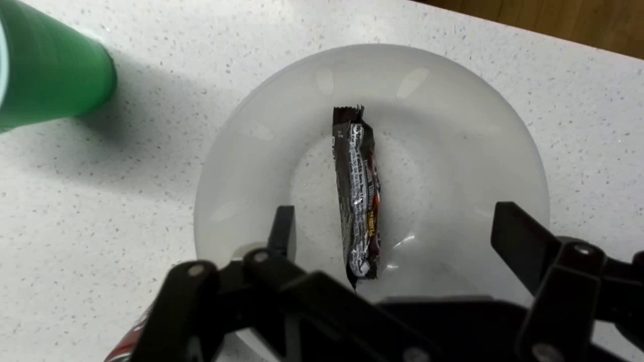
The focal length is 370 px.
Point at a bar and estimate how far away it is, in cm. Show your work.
Pixel: (358, 196)
Edges: (349, 106), (367, 279)
Apparent span = sqrt((367 - 349)^2 + (279 - 106)^2) = 174 px
Physical span ≈ 11.7 cm
Distance = focal length * physical span / apparent span = 370 * 11.7 / 174 = 24.9 cm
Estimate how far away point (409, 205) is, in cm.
29.4
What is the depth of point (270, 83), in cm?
18.5
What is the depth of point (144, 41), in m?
0.267
